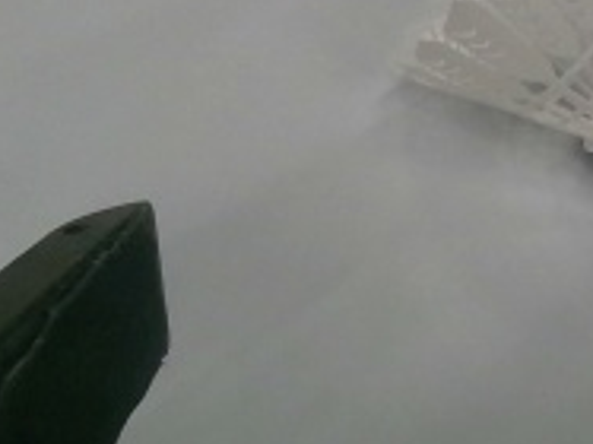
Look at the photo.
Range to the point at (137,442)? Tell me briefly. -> The distance from the camera to the point at (137,442) is 0.16 m.
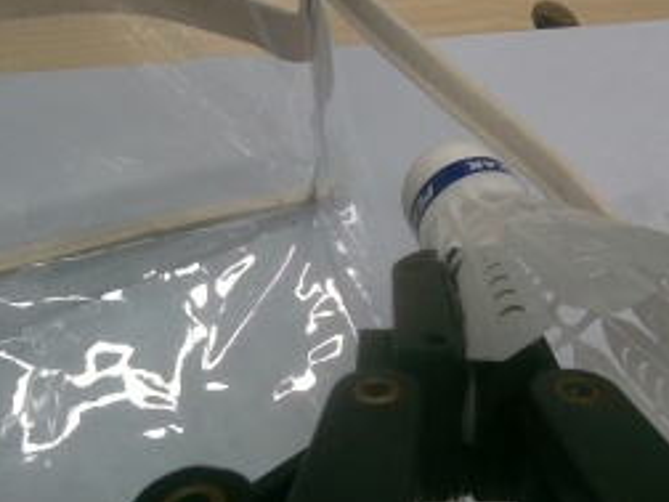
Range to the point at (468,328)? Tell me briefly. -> The distance from the camera to the point at (468,328) is 0.09 m.
